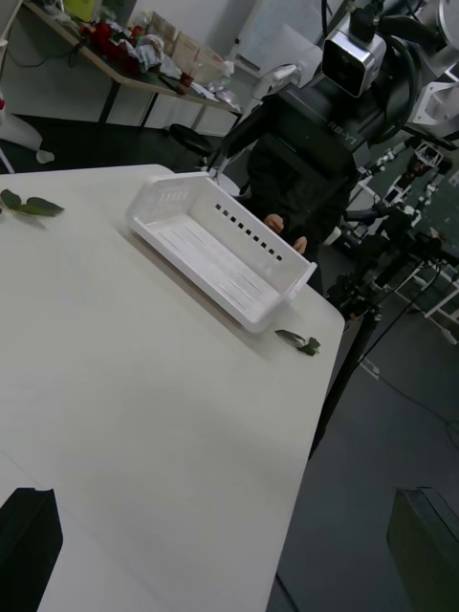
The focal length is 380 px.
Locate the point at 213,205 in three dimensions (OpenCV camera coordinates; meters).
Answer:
(-0.034, -0.256, 0.947)

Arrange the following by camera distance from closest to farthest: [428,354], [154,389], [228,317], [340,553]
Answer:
1. [154,389]
2. [228,317]
3. [340,553]
4. [428,354]

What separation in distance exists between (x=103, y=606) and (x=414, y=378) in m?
3.342

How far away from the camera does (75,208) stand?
727 millimetres

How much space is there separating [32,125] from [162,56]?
3.227 feet

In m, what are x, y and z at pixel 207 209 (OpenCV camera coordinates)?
(-0.052, -0.246, 0.955)

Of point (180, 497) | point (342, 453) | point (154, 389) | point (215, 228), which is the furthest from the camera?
point (342, 453)

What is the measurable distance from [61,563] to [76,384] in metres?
0.191

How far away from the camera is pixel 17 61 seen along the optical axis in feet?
6.903

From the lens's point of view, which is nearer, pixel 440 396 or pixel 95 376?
pixel 95 376

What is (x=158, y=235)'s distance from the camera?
0.748 metres

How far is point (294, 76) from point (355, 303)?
110.96 inches

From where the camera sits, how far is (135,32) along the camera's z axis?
2.028 metres

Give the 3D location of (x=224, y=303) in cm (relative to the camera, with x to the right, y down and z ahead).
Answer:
(-0.6, -0.5, 72.5)

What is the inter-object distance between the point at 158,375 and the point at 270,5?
3834 mm

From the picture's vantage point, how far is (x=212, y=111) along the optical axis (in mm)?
3965

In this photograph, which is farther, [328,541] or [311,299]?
[328,541]

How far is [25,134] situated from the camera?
2140mm

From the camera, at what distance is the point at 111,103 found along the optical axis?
1805 millimetres

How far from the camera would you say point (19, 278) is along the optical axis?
0.532m

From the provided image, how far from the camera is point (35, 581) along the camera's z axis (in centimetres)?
8.5

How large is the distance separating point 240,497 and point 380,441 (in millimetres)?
2063

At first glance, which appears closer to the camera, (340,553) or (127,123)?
(340,553)
